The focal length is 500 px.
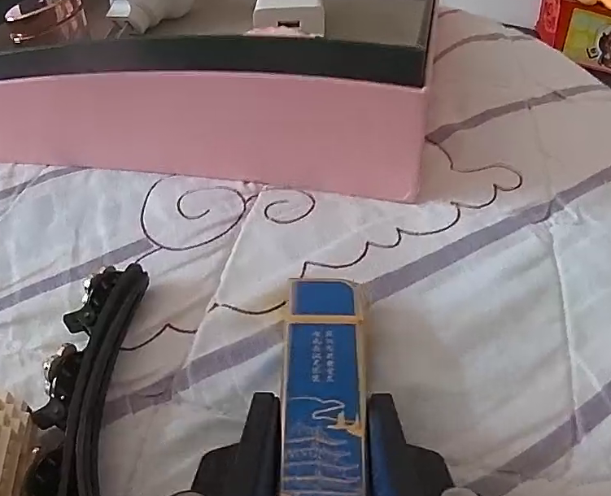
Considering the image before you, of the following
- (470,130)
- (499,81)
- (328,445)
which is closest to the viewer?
(328,445)

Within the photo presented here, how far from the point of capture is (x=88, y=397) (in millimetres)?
121

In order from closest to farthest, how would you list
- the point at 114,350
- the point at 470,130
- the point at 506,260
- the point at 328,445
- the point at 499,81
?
the point at 328,445, the point at 114,350, the point at 506,260, the point at 470,130, the point at 499,81

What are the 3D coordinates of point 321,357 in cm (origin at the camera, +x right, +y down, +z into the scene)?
(0.4, 2.6, 11.6)

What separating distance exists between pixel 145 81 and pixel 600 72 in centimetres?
111.0

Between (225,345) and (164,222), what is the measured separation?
0.201 feet

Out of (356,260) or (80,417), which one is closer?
(80,417)

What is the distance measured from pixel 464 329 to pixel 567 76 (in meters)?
0.198

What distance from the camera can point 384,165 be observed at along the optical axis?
0.560ft

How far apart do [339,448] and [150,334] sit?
7.3cm

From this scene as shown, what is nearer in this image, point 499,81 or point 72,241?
point 72,241

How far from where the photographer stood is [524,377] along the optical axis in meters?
0.125

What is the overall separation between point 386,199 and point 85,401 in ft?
0.397

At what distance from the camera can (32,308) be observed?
0.503 ft

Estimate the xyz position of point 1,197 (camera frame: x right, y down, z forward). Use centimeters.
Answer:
(-13.8, -2.5, 19.8)

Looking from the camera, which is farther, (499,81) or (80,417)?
(499,81)

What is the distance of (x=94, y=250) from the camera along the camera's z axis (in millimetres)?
171

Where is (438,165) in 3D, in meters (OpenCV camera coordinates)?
(0.053, -0.033, 0.194)

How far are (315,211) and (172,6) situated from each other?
21.6cm

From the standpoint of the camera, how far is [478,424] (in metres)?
0.117

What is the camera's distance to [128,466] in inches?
4.50

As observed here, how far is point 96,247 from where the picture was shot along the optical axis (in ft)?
0.563

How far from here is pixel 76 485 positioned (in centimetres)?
10.4
